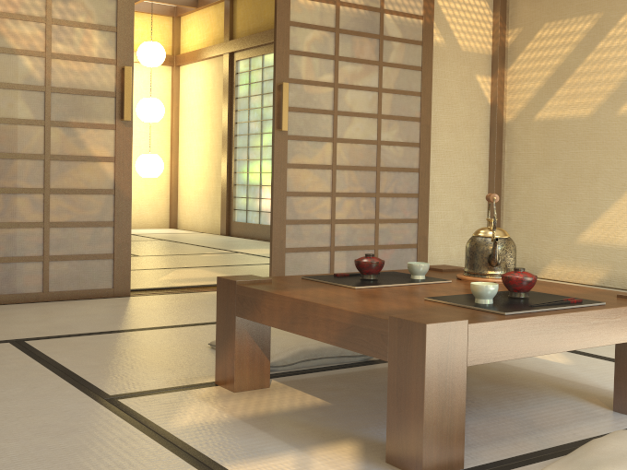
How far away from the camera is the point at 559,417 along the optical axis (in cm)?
236

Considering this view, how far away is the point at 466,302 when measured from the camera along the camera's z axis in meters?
2.19

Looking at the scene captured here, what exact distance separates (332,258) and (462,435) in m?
3.55

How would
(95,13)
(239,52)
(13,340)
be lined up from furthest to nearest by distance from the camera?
(239,52), (95,13), (13,340)

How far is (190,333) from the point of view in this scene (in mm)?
3545

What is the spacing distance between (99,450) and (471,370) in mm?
1432

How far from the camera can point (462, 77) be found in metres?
6.15

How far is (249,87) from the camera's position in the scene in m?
9.60

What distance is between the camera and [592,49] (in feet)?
18.6

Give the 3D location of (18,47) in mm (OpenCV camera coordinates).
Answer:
(-1532, -976, 4228)

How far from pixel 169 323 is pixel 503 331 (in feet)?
6.95

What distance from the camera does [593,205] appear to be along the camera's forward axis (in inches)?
224

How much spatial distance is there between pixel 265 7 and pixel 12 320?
629 centimetres

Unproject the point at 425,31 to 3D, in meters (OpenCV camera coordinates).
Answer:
(0.80, -1.45, 5.77)

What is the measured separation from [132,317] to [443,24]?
11.2 feet

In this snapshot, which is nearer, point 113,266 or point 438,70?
point 113,266

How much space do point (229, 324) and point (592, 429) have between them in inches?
43.6

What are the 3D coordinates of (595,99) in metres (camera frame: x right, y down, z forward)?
(1.96, -0.95, 5.67)

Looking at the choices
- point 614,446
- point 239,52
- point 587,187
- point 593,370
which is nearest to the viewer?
point 614,446

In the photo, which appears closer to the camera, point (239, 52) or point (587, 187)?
point (587, 187)

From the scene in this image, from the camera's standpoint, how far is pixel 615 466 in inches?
68.6

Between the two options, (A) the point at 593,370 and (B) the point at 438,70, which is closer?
(A) the point at 593,370

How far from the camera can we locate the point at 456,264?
20.5 feet
